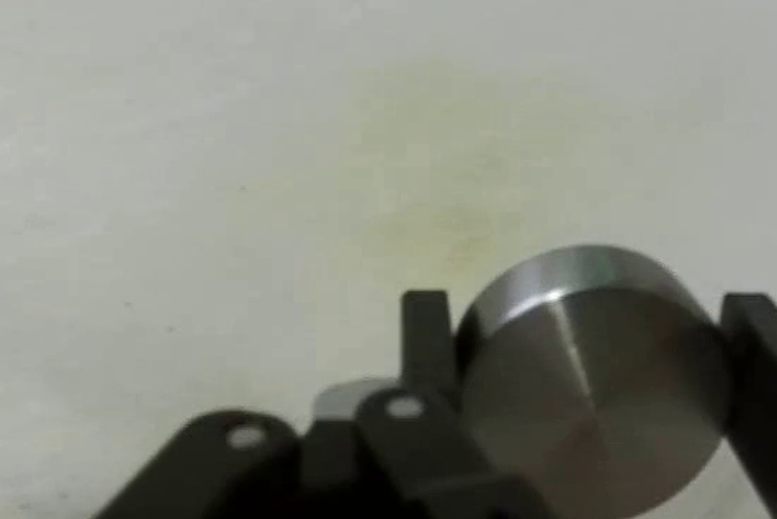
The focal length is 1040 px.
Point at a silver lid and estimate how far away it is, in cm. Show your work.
Position in the image: (598, 403)
Edges: (503, 272), (683, 488)
Apparent size = √((683 − 503)² + (488 − 272)²) = 281 px
True size ≈ 4.3 cm
Distance from the camera = focal length × true size ÷ apparent size = 1040 × 4.3 ÷ 281 = 15.9 cm
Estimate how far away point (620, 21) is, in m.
0.193
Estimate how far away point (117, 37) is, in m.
0.186
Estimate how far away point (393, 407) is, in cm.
12.5
